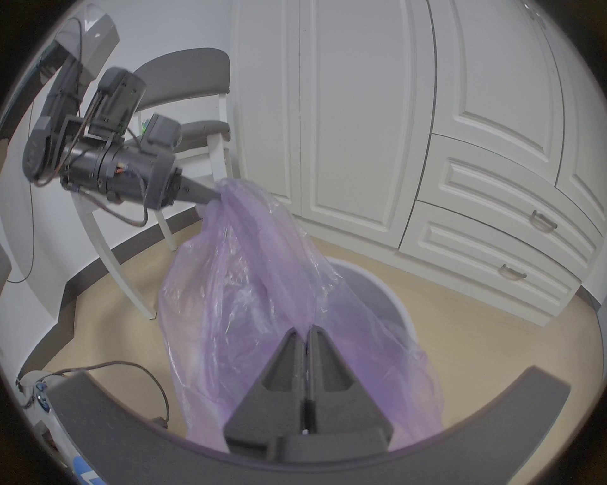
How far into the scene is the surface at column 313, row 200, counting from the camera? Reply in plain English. It's 62.0 centimeters away.
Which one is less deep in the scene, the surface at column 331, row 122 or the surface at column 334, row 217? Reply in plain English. It's the surface at column 331, row 122.
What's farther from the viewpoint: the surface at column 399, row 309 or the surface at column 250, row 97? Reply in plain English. the surface at column 250, row 97
